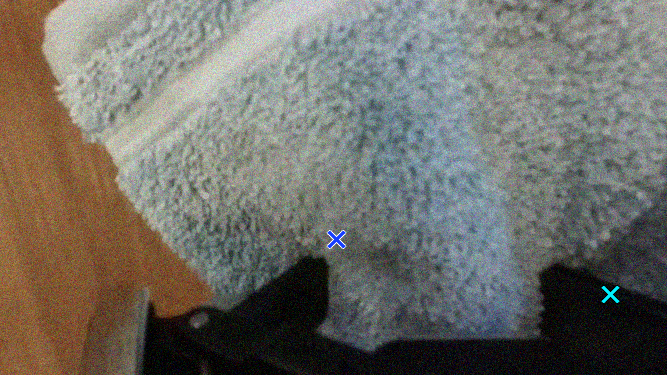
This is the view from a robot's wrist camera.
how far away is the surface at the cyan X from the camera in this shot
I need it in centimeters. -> 10.1 centimetres.
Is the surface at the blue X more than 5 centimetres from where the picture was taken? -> Yes.
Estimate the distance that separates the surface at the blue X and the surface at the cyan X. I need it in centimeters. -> 7.1 centimetres.
